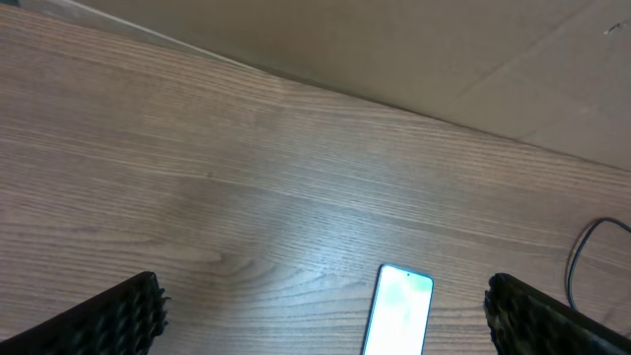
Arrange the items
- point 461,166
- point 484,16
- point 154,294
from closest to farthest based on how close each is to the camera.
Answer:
point 154,294, point 484,16, point 461,166

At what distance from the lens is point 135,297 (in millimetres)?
84

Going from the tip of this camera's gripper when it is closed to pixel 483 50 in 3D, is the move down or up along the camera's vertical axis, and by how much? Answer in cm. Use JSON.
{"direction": "up", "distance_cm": 16.5}

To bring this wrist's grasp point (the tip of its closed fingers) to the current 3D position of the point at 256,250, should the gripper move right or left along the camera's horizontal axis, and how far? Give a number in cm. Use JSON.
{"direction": "left", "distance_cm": 7.3}

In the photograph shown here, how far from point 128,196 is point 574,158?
66.8 cm

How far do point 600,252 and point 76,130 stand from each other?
0.764 m

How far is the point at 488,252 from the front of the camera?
0.457m

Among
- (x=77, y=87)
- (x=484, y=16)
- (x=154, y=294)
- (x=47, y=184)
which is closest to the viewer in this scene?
(x=154, y=294)

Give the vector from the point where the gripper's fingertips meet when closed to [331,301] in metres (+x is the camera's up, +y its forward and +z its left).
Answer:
(-0.121, 0.307, -0.021)

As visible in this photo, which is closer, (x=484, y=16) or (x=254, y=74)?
(x=484, y=16)

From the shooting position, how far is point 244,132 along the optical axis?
431 mm

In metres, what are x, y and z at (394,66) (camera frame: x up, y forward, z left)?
(0.134, 0.385, -0.095)

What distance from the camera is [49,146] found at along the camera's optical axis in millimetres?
384

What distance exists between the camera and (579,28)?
0.278 metres

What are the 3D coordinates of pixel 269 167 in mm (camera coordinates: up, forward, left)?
(14, 427, 62)

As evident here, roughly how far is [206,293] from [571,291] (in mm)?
512

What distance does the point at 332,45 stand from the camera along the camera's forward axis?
372 mm

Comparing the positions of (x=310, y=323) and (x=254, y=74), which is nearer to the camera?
(x=310, y=323)

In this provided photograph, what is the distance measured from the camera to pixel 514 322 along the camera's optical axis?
7.8cm

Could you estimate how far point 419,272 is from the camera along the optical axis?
43.2 centimetres

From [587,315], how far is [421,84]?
41.7 cm

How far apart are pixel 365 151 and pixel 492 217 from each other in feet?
0.701

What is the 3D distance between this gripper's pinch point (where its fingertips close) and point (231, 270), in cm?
32.1

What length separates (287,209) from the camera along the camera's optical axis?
41.8 cm

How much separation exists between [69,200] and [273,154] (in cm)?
24.8

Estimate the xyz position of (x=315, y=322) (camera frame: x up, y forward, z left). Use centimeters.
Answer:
(-17.8, 39.4, 0.0)
